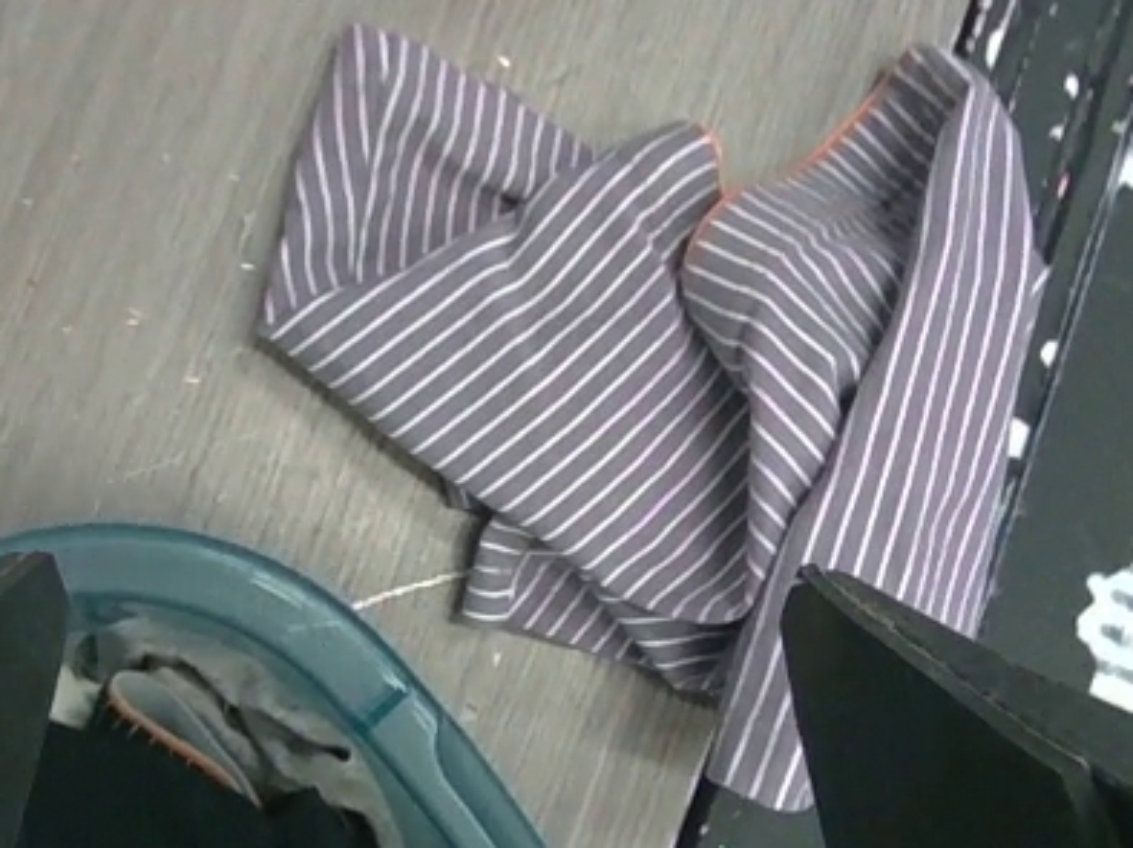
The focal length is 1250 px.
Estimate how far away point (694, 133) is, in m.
0.342
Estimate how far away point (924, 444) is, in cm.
31.2
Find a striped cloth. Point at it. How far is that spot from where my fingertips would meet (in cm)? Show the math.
Where the fingertips would meet: at (415, 594), depth ~ 14.9 cm
Striped cloth: at (685, 366), depth ~ 33.5 cm
Ahead = object depth - fingertip depth = 33.5 - 14.9 = 18.6 cm
Right of the fingertips ~ 7.0 cm
Down from the fingertips ~ -3.9 cm
Straight-line distance = sqrt(ahead**2 + right**2 + down**2) = sqrt(18.6**2 + 7.0**2 + (-3.9)**2) = 20.3 cm
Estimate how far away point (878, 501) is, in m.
0.307
